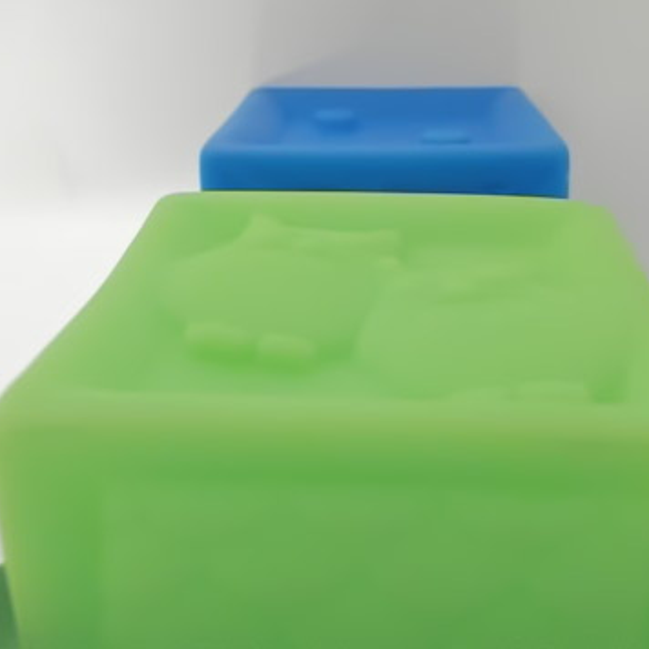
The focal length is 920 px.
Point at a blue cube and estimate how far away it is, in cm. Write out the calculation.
Pixel: (458, 139)
Edge pixels: (214, 135), (564, 143)
Apparent span = sqrt((564 - 214)**2 + (143 - 135)**2) = 350 px
Real span ~ 5.3 cm
Distance = focal length * real span / apparent span = 920 * 5.3 / 350 = 13.9 cm
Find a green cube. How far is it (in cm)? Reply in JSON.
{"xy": [522, 467], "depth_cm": 6.9}
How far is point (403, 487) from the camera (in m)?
0.07
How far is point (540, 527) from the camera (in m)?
0.07
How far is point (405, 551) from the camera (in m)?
0.07
